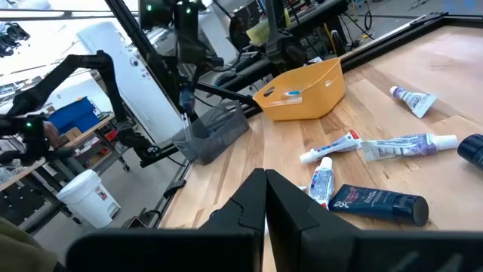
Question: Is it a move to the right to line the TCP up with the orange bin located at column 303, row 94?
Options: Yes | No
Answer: Yes

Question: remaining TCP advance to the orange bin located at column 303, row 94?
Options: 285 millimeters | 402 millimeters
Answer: 402 millimeters

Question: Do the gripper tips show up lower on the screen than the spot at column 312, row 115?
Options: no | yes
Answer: yes

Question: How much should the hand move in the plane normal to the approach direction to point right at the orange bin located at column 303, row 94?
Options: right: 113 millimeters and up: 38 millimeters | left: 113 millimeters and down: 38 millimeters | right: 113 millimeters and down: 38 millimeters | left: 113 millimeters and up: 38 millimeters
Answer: right: 113 millimeters and down: 38 millimeters

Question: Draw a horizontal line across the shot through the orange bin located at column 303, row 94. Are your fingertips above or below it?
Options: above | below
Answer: below

